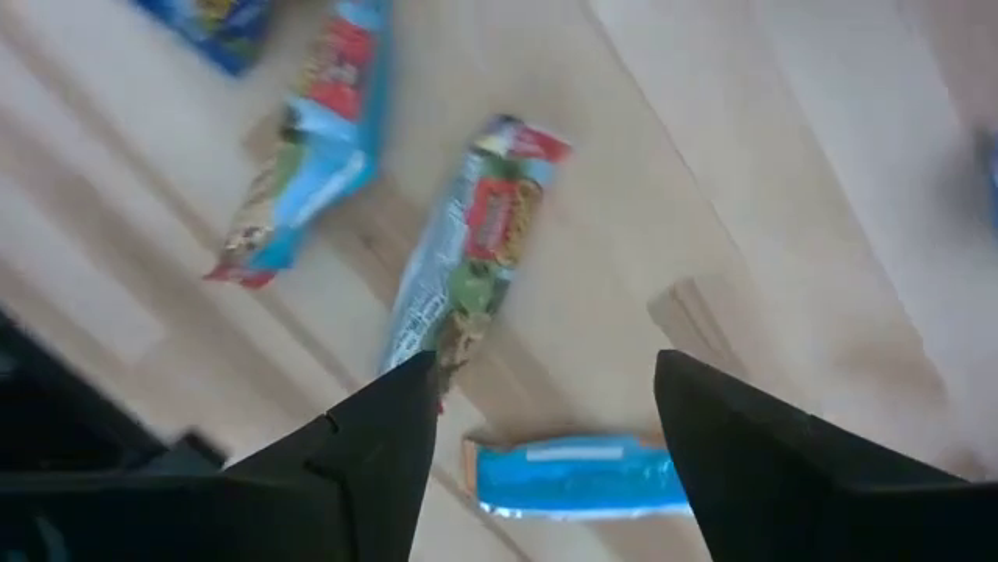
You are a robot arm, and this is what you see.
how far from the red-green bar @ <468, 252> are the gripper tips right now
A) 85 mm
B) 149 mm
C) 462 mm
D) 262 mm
A
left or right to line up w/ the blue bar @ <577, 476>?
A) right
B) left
A
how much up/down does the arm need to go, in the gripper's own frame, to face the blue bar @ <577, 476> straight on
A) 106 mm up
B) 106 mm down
B
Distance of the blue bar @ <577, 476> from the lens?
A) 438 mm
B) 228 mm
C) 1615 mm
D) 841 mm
B
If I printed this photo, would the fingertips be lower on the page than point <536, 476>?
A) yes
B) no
B
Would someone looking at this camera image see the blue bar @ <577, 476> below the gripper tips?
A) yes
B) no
A
